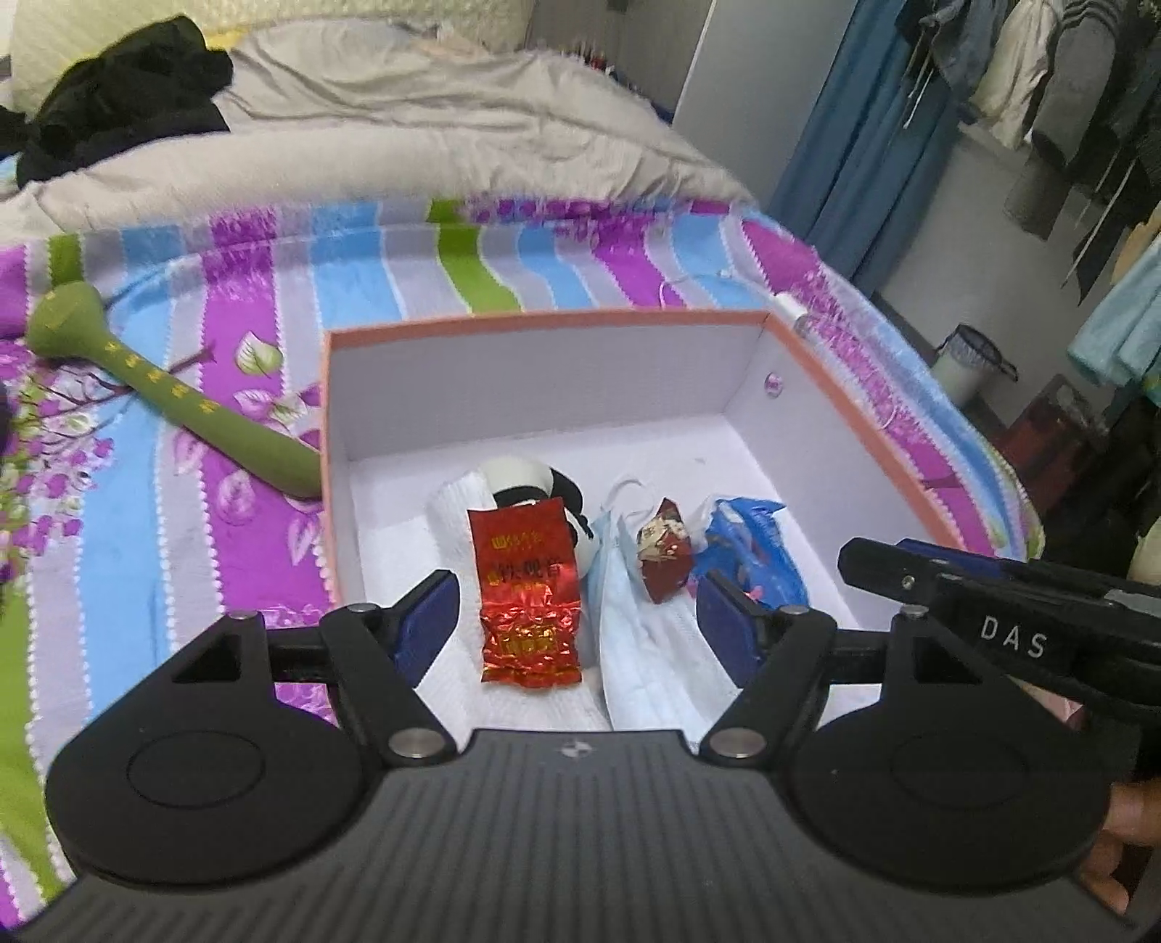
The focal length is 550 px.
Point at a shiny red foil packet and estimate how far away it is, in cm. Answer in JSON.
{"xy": [526, 564], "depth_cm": 29.2}
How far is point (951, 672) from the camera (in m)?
0.071
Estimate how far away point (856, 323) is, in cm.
63.5
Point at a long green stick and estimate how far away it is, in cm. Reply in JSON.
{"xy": [288, 460], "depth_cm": 33.9}
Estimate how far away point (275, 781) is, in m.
0.047
